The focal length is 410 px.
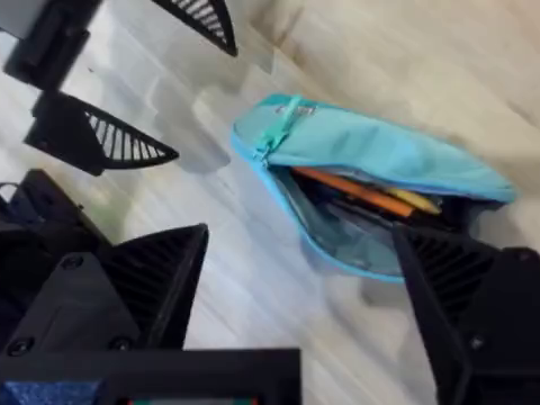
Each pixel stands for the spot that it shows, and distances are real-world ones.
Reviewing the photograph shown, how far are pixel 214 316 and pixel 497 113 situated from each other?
1.108 ft

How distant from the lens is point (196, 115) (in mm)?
435

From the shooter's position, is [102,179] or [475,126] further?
[102,179]

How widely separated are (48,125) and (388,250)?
0.848 feet

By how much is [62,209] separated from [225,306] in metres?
0.224

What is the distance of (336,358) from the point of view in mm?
401

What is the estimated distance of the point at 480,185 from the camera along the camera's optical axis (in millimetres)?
272

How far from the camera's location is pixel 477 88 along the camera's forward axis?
340 millimetres

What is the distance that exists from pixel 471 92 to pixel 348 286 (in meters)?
0.206

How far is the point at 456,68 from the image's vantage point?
34.5 centimetres

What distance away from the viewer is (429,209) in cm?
32.5

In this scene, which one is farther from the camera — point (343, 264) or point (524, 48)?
point (524, 48)

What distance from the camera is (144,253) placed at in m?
0.158

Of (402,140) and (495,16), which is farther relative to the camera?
(495,16)

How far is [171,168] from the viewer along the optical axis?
45.0 centimetres

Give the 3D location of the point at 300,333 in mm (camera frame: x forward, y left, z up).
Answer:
(412, -31, -131)

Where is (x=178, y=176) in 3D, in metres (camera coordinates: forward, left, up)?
(0.447, 0.098, 0.028)

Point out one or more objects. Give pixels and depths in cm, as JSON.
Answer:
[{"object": "orange pen", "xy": [356, 191], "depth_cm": 33.9}, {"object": "yellowish pen", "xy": [415, 200], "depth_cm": 32.6}]
